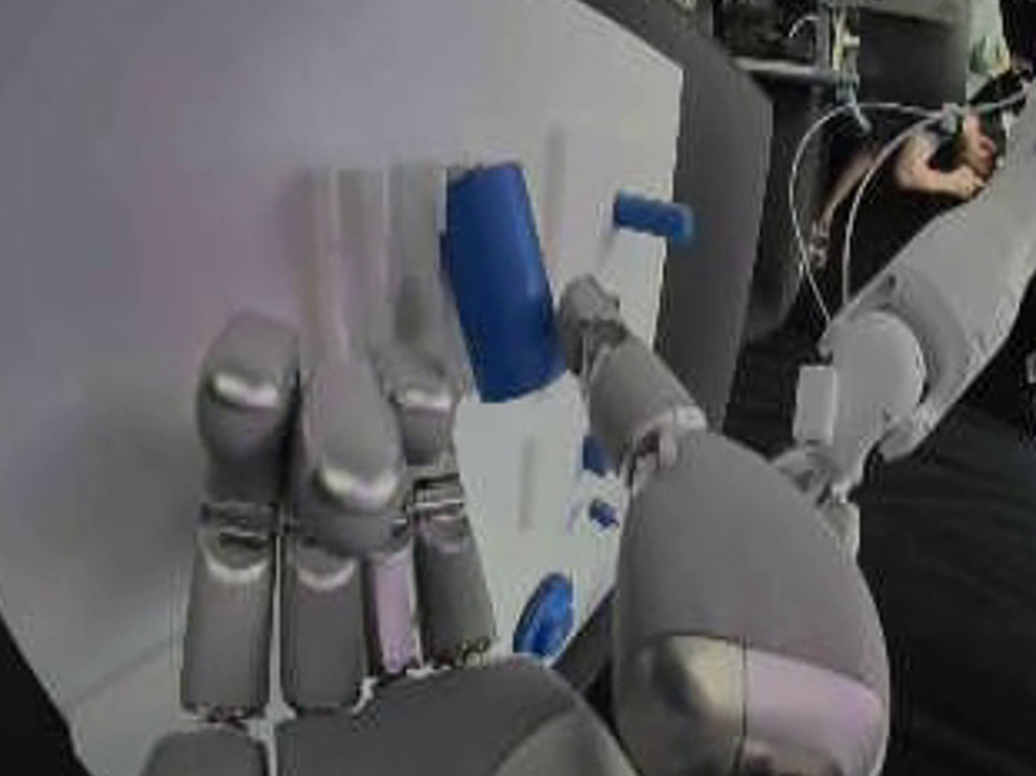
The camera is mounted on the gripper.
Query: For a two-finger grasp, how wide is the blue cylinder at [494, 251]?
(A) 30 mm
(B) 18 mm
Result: (A) 30 mm
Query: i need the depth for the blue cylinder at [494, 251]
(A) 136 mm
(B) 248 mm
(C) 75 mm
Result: (A) 136 mm
